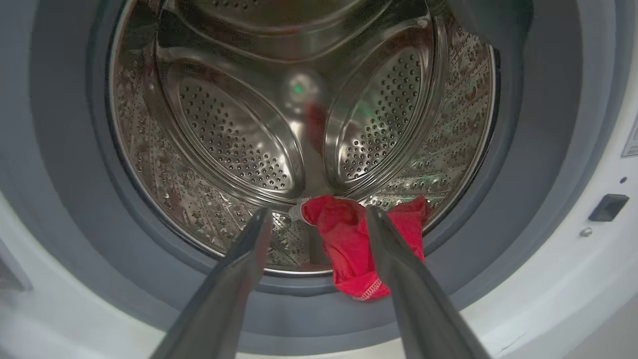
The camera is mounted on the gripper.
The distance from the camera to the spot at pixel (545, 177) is 13 centimetres.
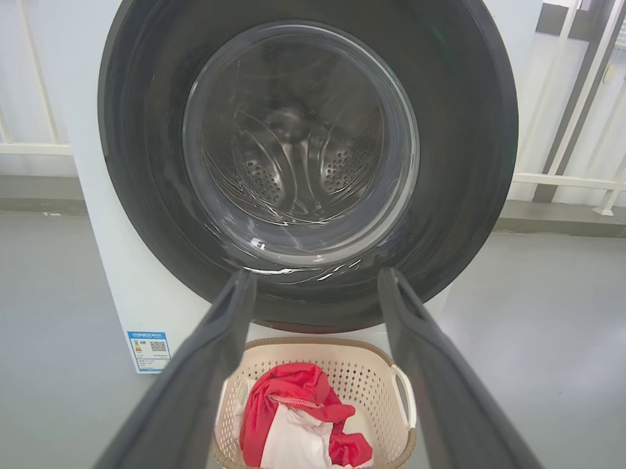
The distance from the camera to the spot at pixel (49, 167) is 128 centimetres.
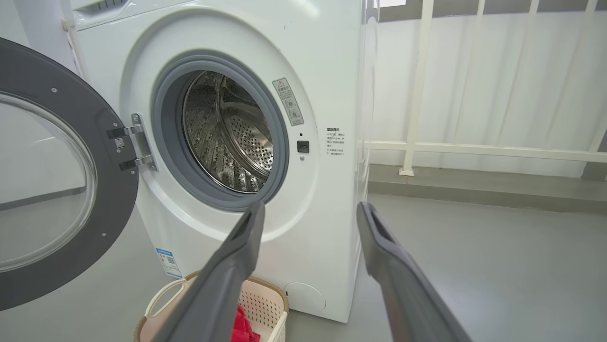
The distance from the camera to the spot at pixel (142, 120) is 52 centimetres.
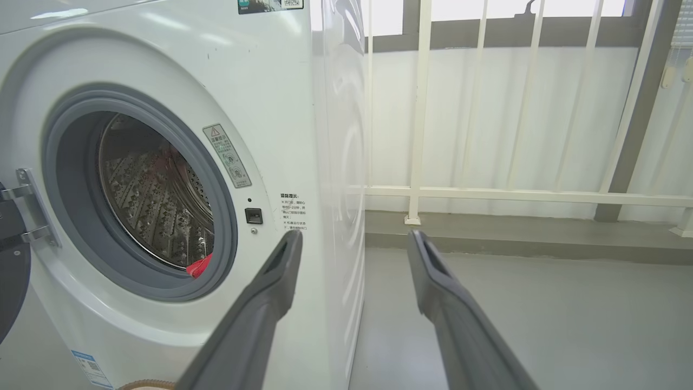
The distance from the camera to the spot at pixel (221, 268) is 39 centimetres.
